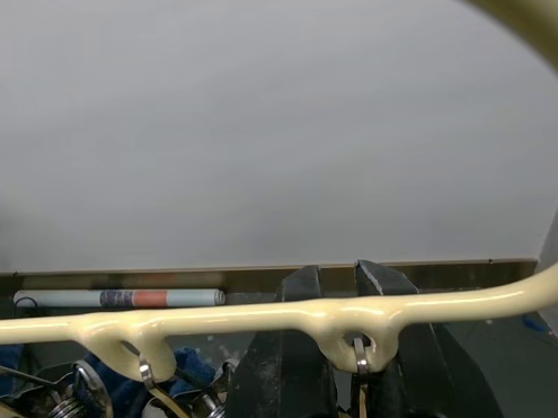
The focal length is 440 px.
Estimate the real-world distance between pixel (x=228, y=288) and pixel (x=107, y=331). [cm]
105.7 cm
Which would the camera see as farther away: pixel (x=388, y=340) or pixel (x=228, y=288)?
pixel (x=228, y=288)
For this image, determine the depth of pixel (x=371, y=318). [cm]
6.3 cm
